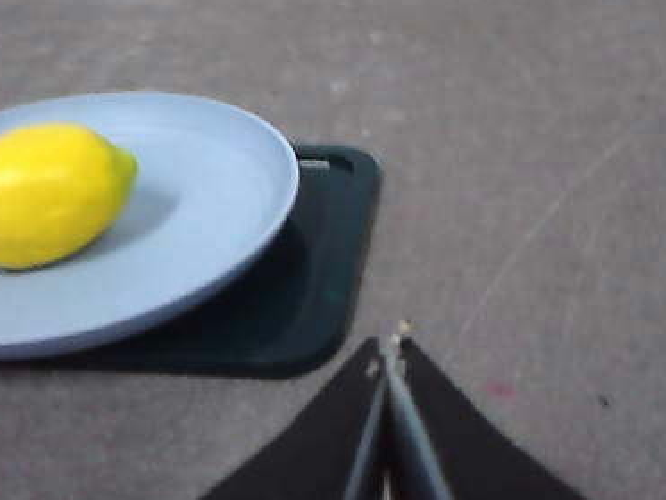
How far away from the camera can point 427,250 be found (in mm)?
366

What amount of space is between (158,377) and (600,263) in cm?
19.3

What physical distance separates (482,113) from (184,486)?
0.940 feet

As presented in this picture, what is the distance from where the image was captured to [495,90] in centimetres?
49.3

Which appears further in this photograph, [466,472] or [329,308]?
[329,308]

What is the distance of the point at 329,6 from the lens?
0.621 m

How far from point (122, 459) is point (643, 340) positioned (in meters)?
0.199

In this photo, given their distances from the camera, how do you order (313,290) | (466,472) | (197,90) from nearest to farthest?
(466,472) < (313,290) < (197,90)

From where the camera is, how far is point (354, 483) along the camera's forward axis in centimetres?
9.1

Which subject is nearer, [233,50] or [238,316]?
[238,316]

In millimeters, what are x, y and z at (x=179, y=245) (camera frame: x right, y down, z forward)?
(-69, -2, 368)

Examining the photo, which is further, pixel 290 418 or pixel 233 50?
pixel 233 50

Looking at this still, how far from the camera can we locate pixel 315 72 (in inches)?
20.68

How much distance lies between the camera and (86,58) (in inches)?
22.07

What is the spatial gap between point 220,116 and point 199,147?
1.9cm

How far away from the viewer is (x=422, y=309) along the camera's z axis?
0.335 m

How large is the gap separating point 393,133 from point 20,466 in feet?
0.855

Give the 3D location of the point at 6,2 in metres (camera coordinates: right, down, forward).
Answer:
(-0.259, -0.198, 0.653)

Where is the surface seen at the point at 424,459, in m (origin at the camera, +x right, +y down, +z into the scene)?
(0.011, 0.024, 0.094)

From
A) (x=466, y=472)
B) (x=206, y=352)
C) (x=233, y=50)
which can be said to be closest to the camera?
(x=466, y=472)

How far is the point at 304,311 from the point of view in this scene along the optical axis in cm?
33.0

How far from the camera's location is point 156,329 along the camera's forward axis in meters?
0.328

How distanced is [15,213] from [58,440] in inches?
3.69
